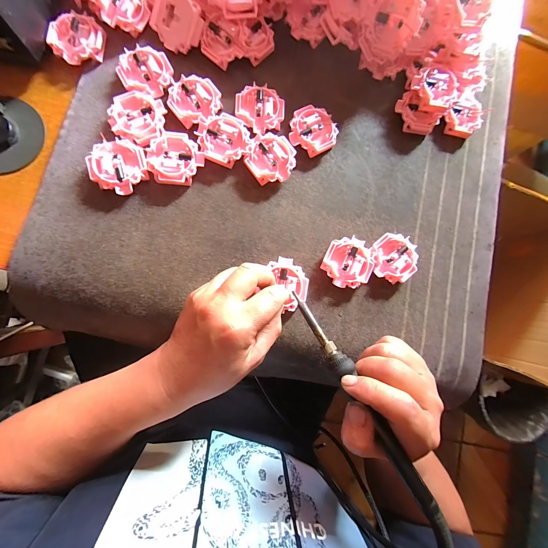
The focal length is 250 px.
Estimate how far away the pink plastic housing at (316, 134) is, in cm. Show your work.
Endpoints: (311, 104), (311, 158)
Actual size: about 6.0 cm
Size in pixels = 158 - 104 = 54 px
Distance = focal length * actual size / size in pixels = 250 * 6.0 / 54 = 27.8 cm
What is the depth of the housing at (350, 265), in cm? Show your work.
Endpoints: (320, 264), (374, 264)
Actual size: about 5.8 cm
Size in pixels = 374 - 320 = 54 px
Distance = focal length * actual size / size in pixels = 250 * 5.8 / 54 = 26.9 cm
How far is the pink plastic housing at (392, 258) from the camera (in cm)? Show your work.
Endpoints: (393, 233), (393, 284)
Actual size: about 5.6 cm
Size in pixels = 284 - 233 = 51 px
Distance = focal length * actual size / size in pixels = 250 * 5.6 / 51 = 27.5 cm
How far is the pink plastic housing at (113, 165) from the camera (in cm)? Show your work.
Endpoints: (86, 165), (147, 165)
Actual size: about 6.1 cm
Size in pixels = 147 - 86 = 61 px
Distance = focal length * actual size / size in pixels = 250 * 6.1 / 61 = 25.0 cm
